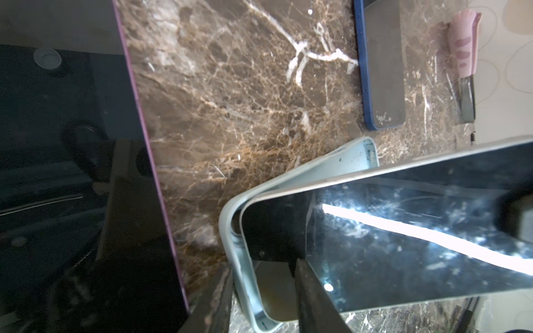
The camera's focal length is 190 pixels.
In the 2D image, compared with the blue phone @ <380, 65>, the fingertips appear lower.
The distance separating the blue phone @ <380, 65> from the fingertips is 195 mm.
